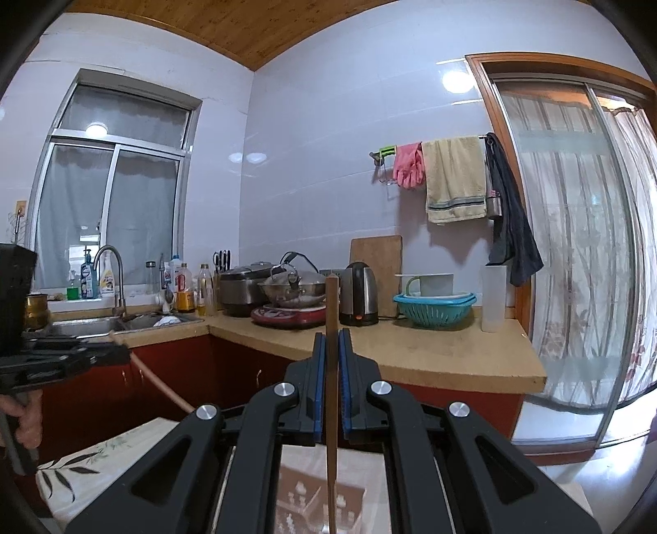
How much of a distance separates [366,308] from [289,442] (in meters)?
0.836

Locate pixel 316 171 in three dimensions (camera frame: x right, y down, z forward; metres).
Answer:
(-0.083, -0.588, 1.323)

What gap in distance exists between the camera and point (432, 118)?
37.06 inches

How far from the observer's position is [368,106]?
1124mm

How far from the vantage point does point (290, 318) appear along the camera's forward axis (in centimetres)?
85.6

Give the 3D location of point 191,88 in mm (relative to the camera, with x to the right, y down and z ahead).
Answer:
(-1043, -1406, 1264)

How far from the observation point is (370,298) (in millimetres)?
896

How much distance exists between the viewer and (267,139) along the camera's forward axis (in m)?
1.564

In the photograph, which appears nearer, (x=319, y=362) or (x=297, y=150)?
(x=319, y=362)

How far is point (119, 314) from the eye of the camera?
2.995ft

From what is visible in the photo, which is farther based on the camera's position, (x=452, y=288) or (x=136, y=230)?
(x=136, y=230)

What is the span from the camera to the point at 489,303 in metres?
0.675

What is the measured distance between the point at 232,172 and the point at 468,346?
5.992 ft

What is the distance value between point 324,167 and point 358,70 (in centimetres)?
70.1

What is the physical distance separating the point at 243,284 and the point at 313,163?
2.555 ft

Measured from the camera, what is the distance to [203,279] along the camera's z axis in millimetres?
1170

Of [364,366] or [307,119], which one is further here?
[307,119]

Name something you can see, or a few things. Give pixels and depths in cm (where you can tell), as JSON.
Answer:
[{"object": "darker wooden chopstick", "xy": [331, 370], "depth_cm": 11.5}, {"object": "basket", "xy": [320, 497]}, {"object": "glass sliding door", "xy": [575, 247]}]
